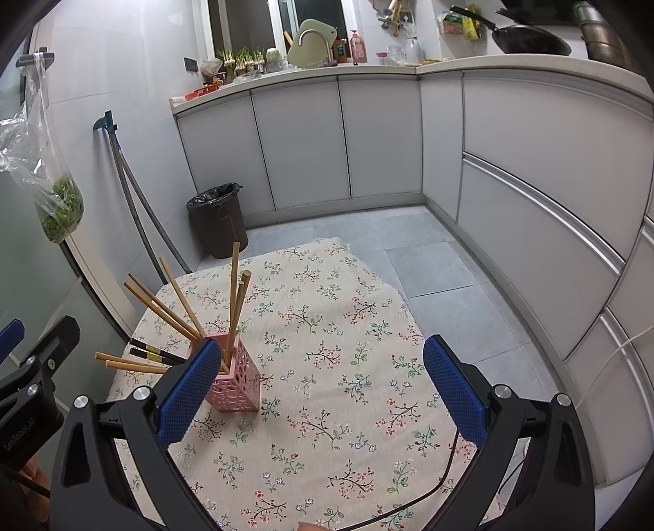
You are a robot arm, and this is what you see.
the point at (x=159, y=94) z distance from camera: 75.0 cm.
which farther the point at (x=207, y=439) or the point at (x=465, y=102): The point at (x=465, y=102).
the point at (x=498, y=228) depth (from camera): 68.7 cm.
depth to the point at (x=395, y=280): 89.2 cm.
